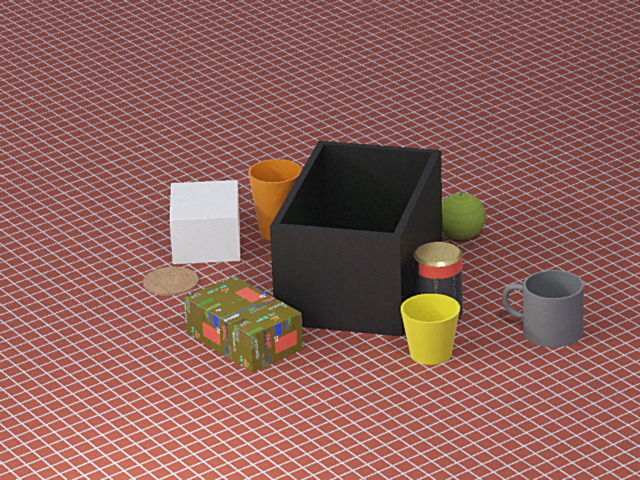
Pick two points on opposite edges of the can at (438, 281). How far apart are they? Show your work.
True size ≈ 7.3 cm
Endpoints: (414, 281), (462, 281)
Apparent size = 462 − 414 = 48 px
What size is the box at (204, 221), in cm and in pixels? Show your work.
True size ≈ 11.0 cm
Endpoints: (170, 223), (239, 220)
Apparent size = √((239 − 170)² + (223 − 220)²) = 69 px
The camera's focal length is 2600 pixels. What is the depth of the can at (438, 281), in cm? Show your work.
Depth = focal length × true size ÷ apparent size = 2600 × 7.3 ÷ 48 = 395.4 cm
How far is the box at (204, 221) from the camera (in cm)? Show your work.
Depth = focal length × true size ÷ apparent size = 2600 × 11.0 ÷ 69 = 414.5 cm
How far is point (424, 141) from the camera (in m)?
4.532
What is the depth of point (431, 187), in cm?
406.2
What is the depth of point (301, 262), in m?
3.920
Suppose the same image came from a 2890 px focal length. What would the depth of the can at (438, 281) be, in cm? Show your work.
Depth = focal length × true size ÷ apparent size = 2890 × 7.3 ÷ 48 = 439.5 cm
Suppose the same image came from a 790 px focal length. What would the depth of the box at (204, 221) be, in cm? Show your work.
Depth = focal length × true size ÷ apparent size = 790 × 11.0 ÷ 69 = 125.9 cm
